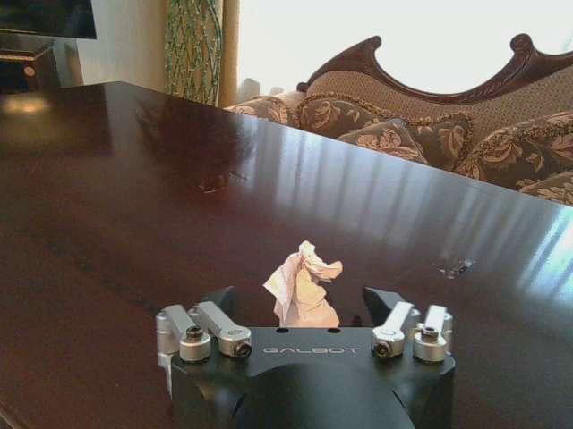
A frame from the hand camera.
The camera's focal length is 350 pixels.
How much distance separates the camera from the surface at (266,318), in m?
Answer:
~0.203 meters.
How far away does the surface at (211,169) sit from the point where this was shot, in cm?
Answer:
~36.7 centimeters.
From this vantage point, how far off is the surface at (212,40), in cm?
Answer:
~184.6 centimeters.
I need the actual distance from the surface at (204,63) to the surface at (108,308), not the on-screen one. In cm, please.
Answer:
~194.8 centimeters.
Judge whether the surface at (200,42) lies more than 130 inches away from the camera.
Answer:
No.
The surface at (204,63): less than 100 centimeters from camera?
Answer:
No.
